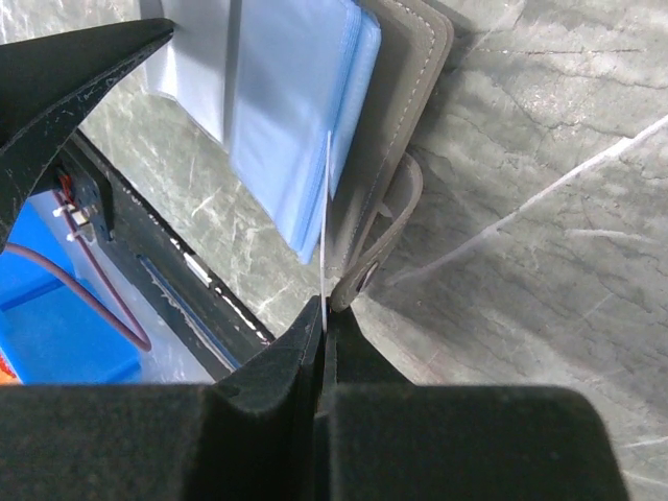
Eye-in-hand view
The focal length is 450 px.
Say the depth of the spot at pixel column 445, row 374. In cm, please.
about 18.0 centimetres
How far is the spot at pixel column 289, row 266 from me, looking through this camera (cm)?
about 22.8 centimetres
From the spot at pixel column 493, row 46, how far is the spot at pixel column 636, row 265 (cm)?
about 6.6 centimetres
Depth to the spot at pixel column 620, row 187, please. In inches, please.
about 4.2 inches
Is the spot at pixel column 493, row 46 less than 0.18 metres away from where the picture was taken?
yep
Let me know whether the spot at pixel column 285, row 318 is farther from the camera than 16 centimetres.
yep
